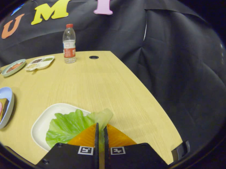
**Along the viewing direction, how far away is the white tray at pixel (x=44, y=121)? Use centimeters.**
13.5 cm.

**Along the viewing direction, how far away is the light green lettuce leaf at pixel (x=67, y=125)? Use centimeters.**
13.0 cm.

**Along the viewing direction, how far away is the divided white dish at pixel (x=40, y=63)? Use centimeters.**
34.5 cm.

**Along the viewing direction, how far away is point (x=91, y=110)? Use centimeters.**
19.6 cm.

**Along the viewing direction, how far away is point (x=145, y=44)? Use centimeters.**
73.2 cm.

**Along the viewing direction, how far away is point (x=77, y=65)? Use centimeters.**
38.6 cm.

